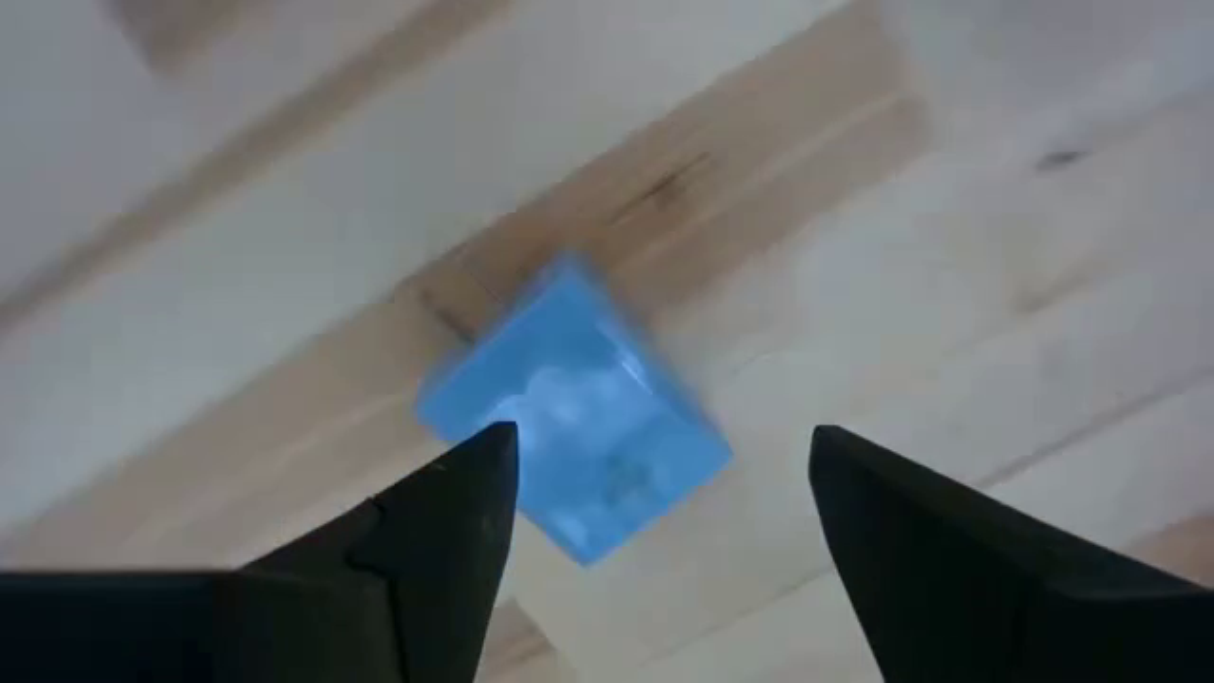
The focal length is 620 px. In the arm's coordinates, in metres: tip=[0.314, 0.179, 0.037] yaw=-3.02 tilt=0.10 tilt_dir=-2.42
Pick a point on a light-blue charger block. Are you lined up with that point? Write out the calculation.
Light-blue charger block: pixel (621, 444)
Spot straight below the gripper: (649, 403)
Offset right in the picture ≈ -0.006 m
Offset up in the picture ≈ -0.009 m
Picture right, in the arm's axes = (cos(yaw), sin(yaw)) = (cos(-3.02), sin(-3.02)) = (-0.993, -0.121)
Picture up, in the arm's axes = (-sin(yaw), cos(yaw)) = (0.121, -0.993)
Move = offset right · picture right + offset up · picture up = -0.006 · (-0.993, -0.121) + (-0.009) · (0.121, -0.993) = (0.005, 0.010) m
Goal = tip + move = (0.314, 0.179) + (0.005, 0.010) = (0.319, 0.189) m
Distance to move = √(0.005² + 0.010²) = 0.011 m
Lined up (within 0.02 m)? 0.011 < 0.02, so yes
